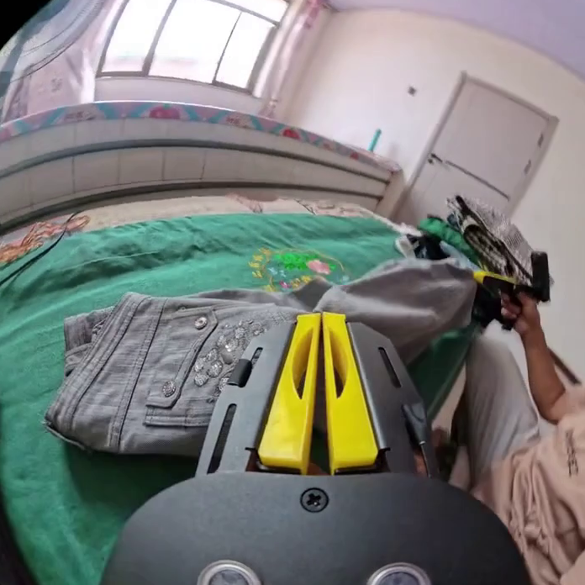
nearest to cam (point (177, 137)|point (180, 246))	point (180, 246)
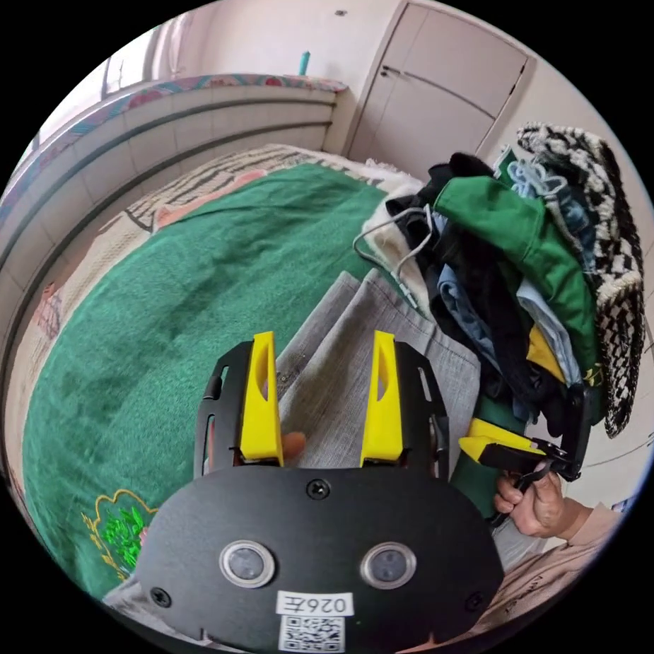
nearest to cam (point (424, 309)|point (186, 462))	point (186, 462)
